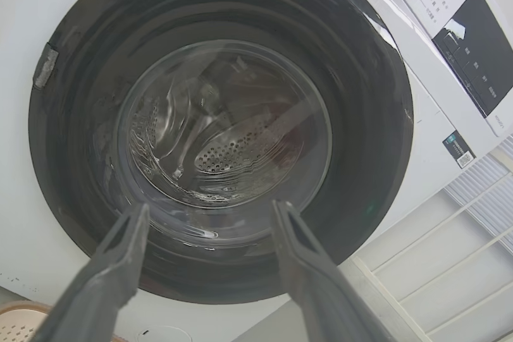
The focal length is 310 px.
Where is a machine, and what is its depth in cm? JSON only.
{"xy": [199, 95], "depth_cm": 43.9}
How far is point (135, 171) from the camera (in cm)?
48.4
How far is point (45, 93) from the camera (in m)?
0.359
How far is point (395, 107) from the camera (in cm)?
36.6
